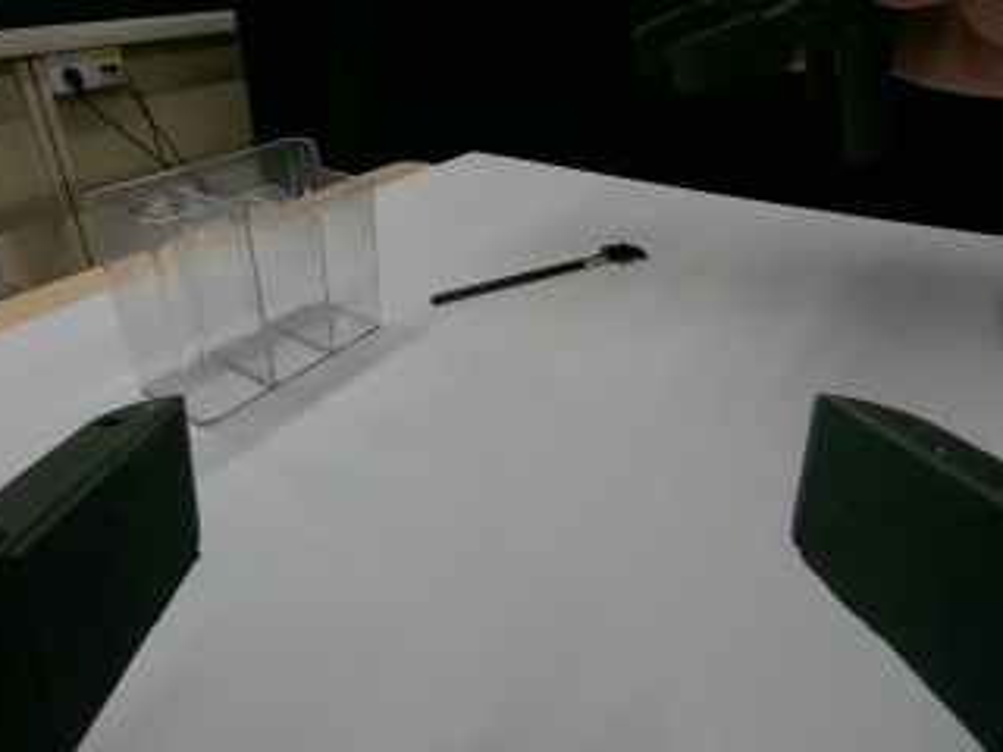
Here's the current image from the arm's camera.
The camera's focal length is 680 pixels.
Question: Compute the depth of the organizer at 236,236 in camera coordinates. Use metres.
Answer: 0.293

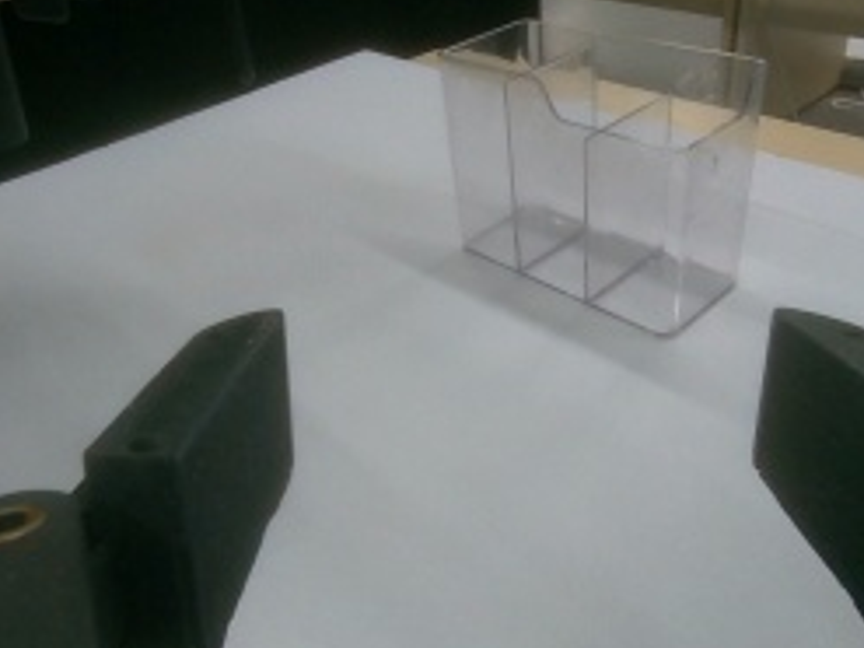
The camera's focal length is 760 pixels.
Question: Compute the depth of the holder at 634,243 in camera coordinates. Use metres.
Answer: 0.304

